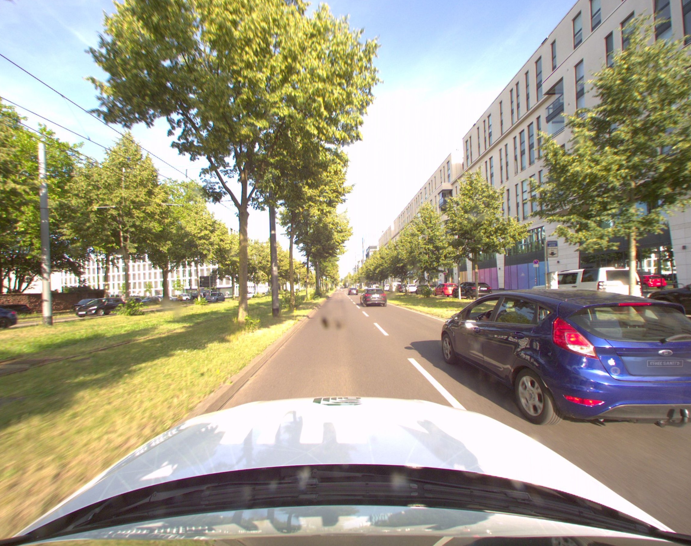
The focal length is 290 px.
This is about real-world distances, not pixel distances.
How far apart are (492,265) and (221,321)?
132ft

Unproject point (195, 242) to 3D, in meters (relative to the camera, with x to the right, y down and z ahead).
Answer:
(-14.82, -2.92, 28.42)

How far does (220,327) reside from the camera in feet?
36.3

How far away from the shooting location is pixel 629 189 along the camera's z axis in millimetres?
9489

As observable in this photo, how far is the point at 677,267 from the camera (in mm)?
19996

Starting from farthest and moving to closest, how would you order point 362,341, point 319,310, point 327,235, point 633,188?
point 327,235, point 319,310, point 633,188, point 362,341

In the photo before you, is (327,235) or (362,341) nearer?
(362,341)

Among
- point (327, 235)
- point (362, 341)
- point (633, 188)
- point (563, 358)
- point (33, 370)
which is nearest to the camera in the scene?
point (563, 358)

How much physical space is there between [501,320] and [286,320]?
8950 mm

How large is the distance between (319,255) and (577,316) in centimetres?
2966

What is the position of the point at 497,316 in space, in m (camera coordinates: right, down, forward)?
(2.38, 0.68, 4.69)

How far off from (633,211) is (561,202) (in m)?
1.83

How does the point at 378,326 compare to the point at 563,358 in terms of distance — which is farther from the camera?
the point at 378,326

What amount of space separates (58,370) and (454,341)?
7.48m

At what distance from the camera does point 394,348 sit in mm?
7070

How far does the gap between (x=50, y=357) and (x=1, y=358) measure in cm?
106

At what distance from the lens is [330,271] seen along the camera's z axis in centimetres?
5800

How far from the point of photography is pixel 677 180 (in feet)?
30.0

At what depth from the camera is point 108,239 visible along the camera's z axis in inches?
669

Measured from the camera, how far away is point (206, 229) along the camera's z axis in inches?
1175

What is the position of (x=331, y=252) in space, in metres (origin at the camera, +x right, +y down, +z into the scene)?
(-1.33, -1.84, 27.31)

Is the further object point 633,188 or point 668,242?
point 668,242

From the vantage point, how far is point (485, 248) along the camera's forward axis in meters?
19.4
